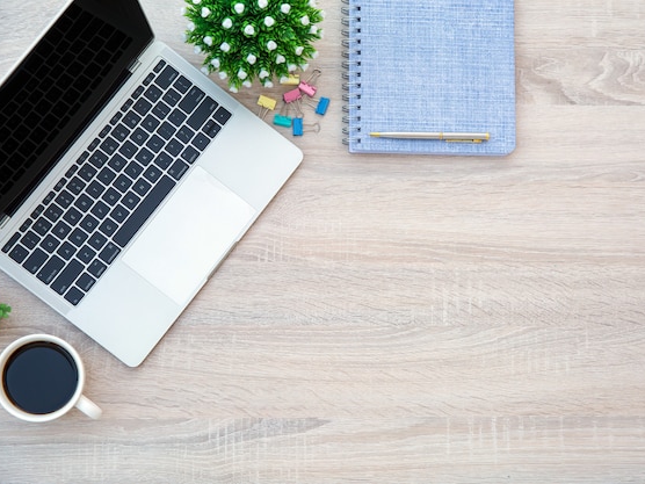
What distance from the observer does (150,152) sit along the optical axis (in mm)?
919

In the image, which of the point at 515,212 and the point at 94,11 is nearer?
the point at 94,11

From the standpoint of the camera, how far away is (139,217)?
0.91 meters

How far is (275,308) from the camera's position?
0.94 meters

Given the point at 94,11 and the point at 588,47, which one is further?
the point at 588,47

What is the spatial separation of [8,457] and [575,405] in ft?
2.32

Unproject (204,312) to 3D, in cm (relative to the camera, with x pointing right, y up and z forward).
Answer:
(-15, -9, 93)

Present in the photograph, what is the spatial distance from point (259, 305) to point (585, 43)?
55 cm

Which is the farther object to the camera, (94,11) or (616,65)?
(616,65)

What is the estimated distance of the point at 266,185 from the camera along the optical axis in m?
0.93

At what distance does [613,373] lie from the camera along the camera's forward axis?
96 centimetres

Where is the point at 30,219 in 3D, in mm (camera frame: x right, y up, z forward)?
(-348, 26, 891)

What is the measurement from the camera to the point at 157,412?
92 centimetres

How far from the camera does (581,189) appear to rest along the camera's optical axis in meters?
0.97

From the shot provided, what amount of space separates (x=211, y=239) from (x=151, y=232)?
7 centimetres

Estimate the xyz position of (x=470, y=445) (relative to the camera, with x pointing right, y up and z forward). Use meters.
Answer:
(0.19, -0.26, 0.94)

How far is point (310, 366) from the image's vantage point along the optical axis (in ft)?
3.06

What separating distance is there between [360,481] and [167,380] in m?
0.27

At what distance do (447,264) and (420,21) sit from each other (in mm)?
313

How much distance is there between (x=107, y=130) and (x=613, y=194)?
2.14ft

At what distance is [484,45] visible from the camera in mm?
958
